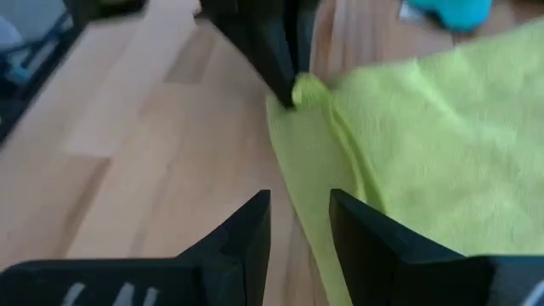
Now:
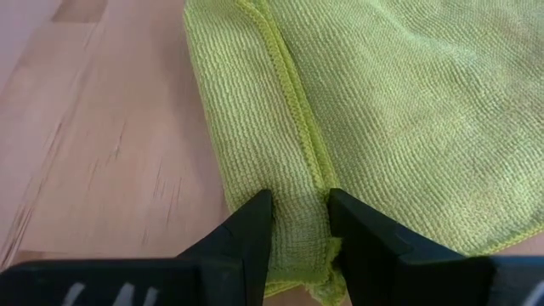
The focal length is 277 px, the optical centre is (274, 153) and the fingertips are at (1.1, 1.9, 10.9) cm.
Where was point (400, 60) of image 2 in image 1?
[445, 144]
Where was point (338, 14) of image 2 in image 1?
[393, 103]
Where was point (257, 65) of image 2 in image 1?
[323, 147]
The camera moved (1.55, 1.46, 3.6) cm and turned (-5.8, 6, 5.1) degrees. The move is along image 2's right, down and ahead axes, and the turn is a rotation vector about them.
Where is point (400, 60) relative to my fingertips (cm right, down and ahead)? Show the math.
Match in image 1: (445, 144)
Lens distortion: small
Without the rotation = (445, 144) rotated by (5.8, -6, -5.1) degrees = (406, 104)
Disparity in y = 104 - 60 = 44 px
Pixels from centre = 104 - 153 = -49 px
Depth = (focal length · move down - pixels from centre · move ahead) / disparity = (277 · 1.46 - (-49) · 3.6) / 44 = (404.42 - (-176.4)) / 44 = 580.82 / 44 = 13.2 cm
Right of the camera = (x - centre x) · depth / focal length = (400 - 274) · 13.2 / 277 = 6.0 cm
Down from the camera = (y - centre y) · depth / focal length = (60 - 153) · 13.2 / 277 = -4.4 cm
Offset = (right, down, depth) - fingertips = (6.0, -4.4, 13.2) - (1.1, 1.9, 10.9) = (4.9, -6.3, 2.3) cm
If I closed now, would that point be between the fingertips? no
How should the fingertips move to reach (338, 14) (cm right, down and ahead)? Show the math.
Match in image 1: (393, 103)
Lens distortion: small
Without the rotation = (393, 103) rotated by (5.8, -6, -5.1) degrees = (357, 67)
Disparity in y = 67 - 14 = 53 px
Pixels from centre = 67 - 153 = -86 px
Depth = (focal length · move down - pixels from centre · move ahead) / disparity = (277 · 1.46 - (-86) · 3.6) / 53 = (404.42 - (-309.6)) / 53 = 714.02 / 53 = 13.5 cm
Right of the camera = (x - centre x) · depth / focal length = (338 - 274) · 13.5 / 277 = 3.1 cm
Down from the camera = (y - centre y) · depth / focal length = (14 - 153) · 13.5 / 277 = -6.8 cm
Offset = (right, down, depth) - fingertips = (3.1, -6.8, 13.5) - (1.1, 1.9, 10.9) = (2.0, -8.7, 2.6) cm
If I closed now, would that point be between the fingertips? no
